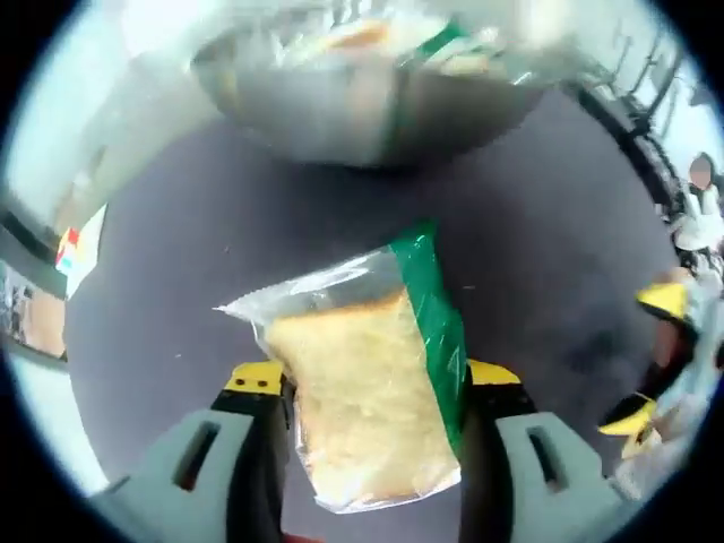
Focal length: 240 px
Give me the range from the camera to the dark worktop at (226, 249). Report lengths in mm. 177 millimetres
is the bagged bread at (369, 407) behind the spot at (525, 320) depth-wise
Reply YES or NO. NO
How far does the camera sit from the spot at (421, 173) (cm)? 20.9 centimetres
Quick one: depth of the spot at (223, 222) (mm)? 187 millimetres
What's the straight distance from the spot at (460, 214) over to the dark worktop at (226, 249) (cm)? 20.2 centimetres
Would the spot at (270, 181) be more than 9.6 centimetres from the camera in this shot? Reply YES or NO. YES
